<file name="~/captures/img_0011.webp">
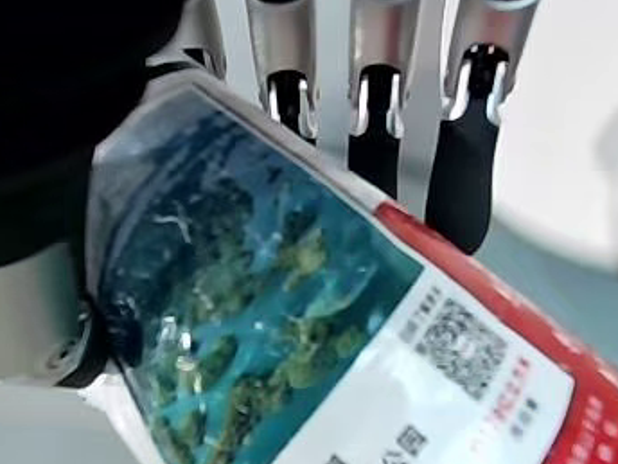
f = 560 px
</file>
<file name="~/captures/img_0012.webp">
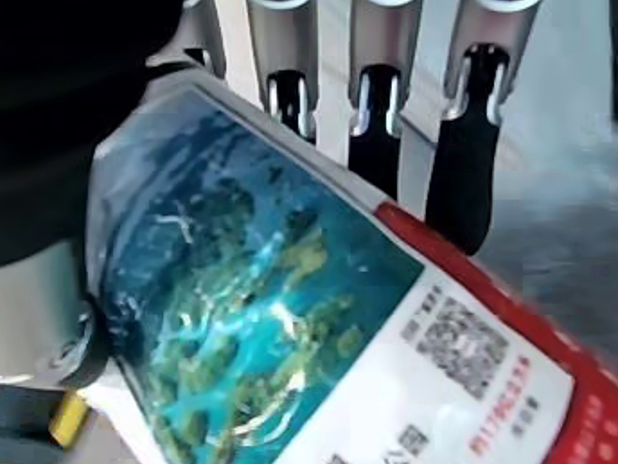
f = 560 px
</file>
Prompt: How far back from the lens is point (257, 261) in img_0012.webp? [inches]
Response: approximately 3.0 inches

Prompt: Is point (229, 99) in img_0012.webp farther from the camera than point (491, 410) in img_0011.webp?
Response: yes

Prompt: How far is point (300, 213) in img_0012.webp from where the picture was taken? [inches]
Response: approximately 3.0 inches

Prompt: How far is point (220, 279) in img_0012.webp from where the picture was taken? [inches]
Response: approximately 3.0 inches

